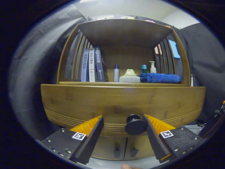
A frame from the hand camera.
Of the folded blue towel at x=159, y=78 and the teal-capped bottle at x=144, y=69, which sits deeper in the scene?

The teal-capped bottle is further away.

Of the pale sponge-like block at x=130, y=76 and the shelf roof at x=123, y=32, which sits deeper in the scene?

The shelf roof is further away.

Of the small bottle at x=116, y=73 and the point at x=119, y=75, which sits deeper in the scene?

The point at x=119, y=75 is further away.

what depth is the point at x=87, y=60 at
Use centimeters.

It's 43.6 centimeters away.

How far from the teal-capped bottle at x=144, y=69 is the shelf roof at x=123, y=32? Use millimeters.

~324 millimeters

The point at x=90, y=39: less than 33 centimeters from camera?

No

